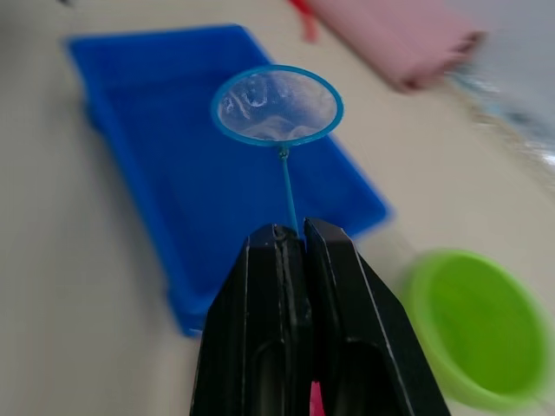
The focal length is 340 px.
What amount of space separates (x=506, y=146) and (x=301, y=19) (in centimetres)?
42.0

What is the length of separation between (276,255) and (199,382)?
0.026m

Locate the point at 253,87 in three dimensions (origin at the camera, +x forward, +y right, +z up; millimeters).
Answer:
(208, -15, 73)

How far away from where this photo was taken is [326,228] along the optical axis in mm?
79

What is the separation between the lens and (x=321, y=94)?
196mm

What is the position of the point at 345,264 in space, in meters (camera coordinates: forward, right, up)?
(0.067, 0.013, -0.012)

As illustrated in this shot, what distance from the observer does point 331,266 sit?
0.066 m

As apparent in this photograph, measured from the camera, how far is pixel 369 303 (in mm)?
61

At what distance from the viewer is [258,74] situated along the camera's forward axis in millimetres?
204

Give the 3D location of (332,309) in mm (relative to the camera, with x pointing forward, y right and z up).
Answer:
(60, 10, -18)

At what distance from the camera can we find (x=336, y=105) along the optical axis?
0.203 metres

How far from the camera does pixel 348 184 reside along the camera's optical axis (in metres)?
0.309

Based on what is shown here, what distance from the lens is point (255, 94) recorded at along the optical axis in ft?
0.686

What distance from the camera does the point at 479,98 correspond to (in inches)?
23.85
